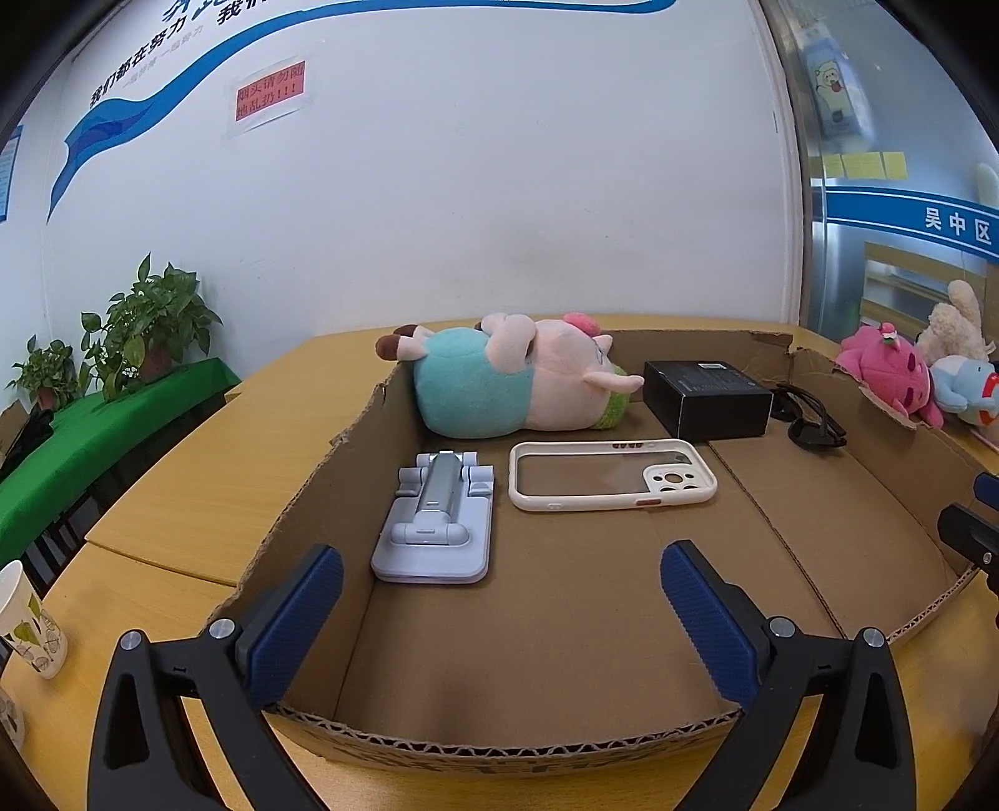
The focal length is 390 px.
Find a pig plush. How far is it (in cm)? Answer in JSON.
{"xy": [504, 375], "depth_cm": 29.0}
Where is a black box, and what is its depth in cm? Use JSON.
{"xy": [705, 401], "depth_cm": 29.5}
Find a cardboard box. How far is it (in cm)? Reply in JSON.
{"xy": [563, 663], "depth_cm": 15.1}
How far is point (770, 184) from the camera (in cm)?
68.7
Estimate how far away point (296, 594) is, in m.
0.079
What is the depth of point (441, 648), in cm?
16.2
